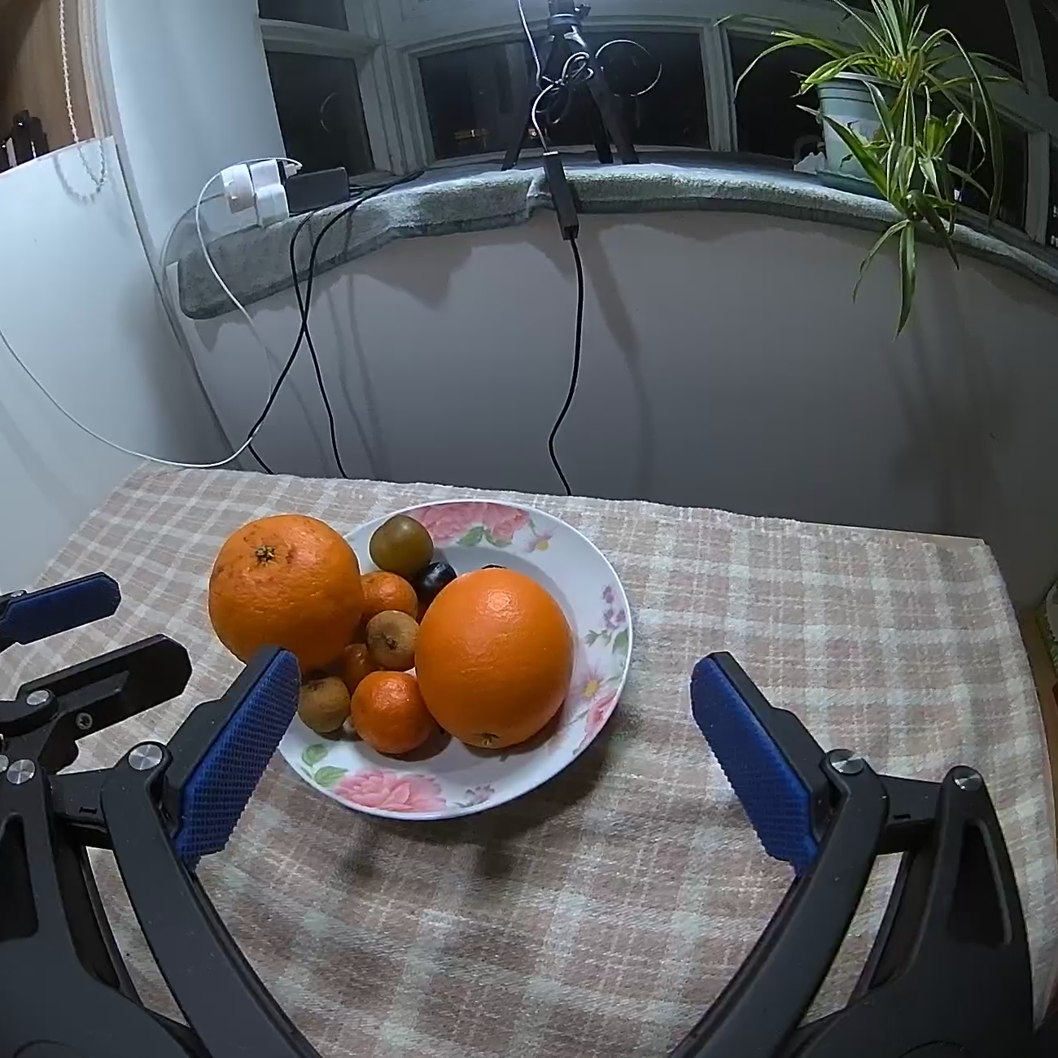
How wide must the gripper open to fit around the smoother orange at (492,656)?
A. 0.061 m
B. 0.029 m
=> A
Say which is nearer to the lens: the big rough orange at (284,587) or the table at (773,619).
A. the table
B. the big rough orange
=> B
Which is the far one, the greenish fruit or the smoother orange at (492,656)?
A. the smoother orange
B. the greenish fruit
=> B
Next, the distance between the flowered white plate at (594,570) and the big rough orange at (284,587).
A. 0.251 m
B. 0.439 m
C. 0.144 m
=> C
